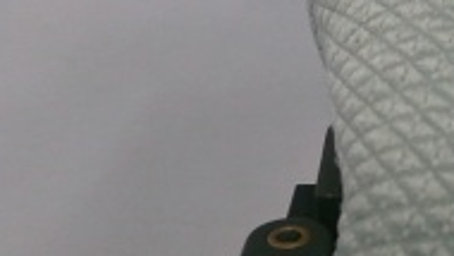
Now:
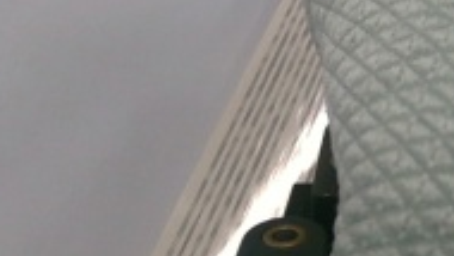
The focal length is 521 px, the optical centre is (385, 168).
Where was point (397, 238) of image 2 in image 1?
moved
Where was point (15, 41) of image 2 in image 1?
[8, 223]
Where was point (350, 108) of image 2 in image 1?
moved
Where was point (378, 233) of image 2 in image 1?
moved
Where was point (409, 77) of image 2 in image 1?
moved
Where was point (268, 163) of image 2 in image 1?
out of view
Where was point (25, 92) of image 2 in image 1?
out of view
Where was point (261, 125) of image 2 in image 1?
out of view
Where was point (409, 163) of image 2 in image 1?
moved
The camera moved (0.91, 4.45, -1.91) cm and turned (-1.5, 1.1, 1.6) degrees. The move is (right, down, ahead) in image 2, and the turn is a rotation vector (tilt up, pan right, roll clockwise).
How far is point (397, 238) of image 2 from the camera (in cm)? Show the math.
In image 1: it moved, so can't triangulate
Depth by eye: about 6.1 cm
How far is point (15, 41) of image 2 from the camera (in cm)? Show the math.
In image 1: (8, 223)
Lens distortion: small
Corrected for the turn = (8, 223) rotated by (1.5, -1.1, -1.6) degrees = (-5, 221)
Shift in y = 221 - 41 = 180 px
Pixels from centre = 221 - 168 = 53 px
Depth = (focal length * move down - pixels from centre * move ahead) / shift = (521 * 4.45 - 53 * (-1.91)) / 180 = (2318.45 - (-101.23)) / 180 = 2419.68 / 180 = 13.4 cm
